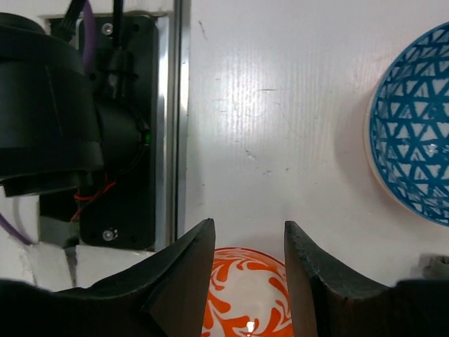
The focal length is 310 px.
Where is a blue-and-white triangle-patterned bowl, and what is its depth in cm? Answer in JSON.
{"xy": [438, 119], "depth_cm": 21.6}
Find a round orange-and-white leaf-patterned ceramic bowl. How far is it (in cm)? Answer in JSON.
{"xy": [246, 323], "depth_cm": 26.4}
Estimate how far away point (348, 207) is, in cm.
25.5
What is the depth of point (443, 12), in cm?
22.9
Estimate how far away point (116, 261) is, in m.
0.29
